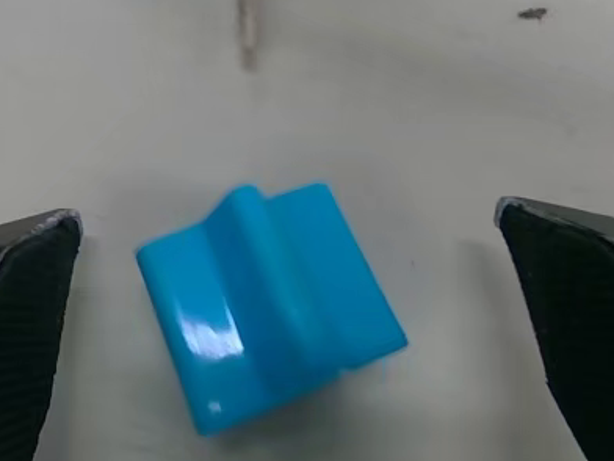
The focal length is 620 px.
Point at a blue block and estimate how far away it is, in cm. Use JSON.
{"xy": [268, 300], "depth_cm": 9.2}
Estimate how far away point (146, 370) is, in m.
0.103
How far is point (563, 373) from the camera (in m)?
0.083
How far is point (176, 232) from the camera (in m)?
0.104
